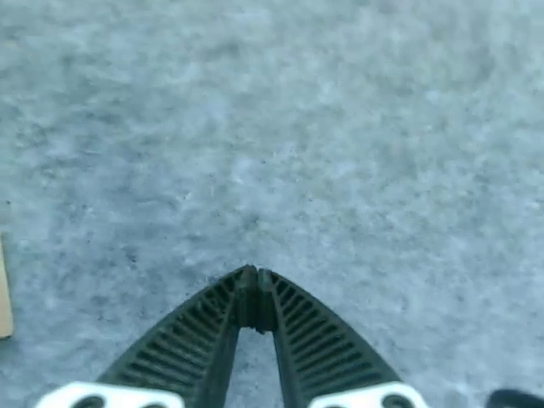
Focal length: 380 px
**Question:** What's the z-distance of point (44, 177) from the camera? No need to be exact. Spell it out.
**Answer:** fifteen centimetres

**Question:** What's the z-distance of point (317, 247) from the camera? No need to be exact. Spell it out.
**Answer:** thirteen centimetres

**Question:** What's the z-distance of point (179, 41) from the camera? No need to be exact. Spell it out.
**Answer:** fifteen centimetres

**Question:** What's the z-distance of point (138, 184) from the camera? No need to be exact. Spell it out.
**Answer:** fourteen centimetres

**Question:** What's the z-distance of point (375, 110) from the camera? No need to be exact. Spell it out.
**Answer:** fourteen centimetres

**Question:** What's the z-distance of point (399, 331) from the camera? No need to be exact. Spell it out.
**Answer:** thirteen centimetres

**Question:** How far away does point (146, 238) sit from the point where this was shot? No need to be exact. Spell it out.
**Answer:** fourteen centimetres

